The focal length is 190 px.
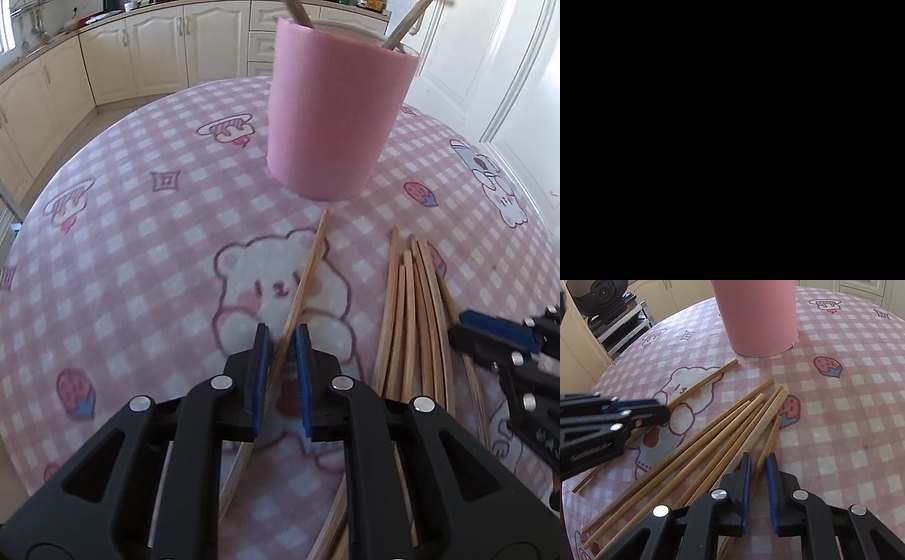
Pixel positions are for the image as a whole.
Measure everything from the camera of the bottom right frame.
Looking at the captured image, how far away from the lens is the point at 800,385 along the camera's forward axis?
154mm

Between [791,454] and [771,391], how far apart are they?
59 millimetres

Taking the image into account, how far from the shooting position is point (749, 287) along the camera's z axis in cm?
12.3

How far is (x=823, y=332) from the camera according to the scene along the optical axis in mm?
187

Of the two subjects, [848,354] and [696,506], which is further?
[848,354]

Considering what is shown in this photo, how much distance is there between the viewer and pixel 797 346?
0.597ft

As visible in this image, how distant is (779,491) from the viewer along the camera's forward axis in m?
0.083

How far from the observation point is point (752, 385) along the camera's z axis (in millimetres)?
167

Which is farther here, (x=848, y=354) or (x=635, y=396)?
(x=635, y=396)

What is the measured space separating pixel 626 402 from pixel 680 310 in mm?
1714

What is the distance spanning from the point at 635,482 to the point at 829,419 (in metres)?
0.169

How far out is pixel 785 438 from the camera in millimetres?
132

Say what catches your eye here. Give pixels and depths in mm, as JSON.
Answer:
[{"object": "pink cup", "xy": [755, 302], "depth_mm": 134}]

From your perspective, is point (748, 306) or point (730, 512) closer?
point (730, 512)

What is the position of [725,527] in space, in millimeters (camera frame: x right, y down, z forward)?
(-4, 43, 68)

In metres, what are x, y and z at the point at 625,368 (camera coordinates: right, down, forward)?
(-0.175, -0.079, 0.259)

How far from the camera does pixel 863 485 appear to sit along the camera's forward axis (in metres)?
0.097

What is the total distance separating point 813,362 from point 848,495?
0.412 ft
